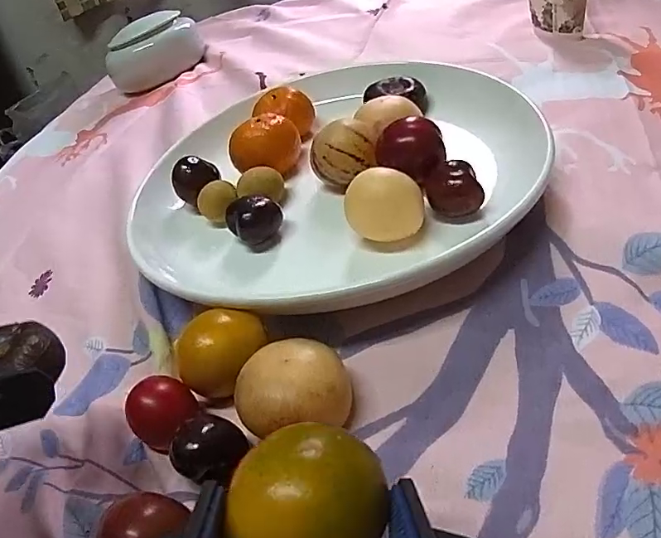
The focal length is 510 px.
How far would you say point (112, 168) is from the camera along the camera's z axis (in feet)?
1.494

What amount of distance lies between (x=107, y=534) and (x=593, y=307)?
0.221 meters

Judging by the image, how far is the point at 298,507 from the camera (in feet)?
0.320

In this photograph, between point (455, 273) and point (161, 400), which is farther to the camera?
point (455, 273)

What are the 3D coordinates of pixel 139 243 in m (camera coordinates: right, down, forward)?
(-0.108, -0.017, 0.278)

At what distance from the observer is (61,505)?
0.634ft

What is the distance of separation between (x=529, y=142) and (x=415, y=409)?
16.8 cm

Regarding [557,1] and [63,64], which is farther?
[63,64]

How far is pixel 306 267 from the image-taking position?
0.862 feet

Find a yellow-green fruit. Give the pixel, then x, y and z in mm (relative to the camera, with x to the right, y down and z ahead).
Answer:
(306,501), at (-5, 48, 98)

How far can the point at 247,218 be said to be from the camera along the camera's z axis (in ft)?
0.894

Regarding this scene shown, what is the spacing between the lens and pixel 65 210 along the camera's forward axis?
16.54 inches

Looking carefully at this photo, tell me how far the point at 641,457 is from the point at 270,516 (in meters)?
0.137

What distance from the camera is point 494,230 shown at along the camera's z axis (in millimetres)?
208

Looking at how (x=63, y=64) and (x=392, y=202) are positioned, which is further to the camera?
(x=63, y=64)

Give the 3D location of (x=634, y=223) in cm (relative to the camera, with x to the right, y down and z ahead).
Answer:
(15.7, -3.1, 23.2)

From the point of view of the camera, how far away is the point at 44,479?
0.680ft

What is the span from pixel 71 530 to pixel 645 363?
0.257m
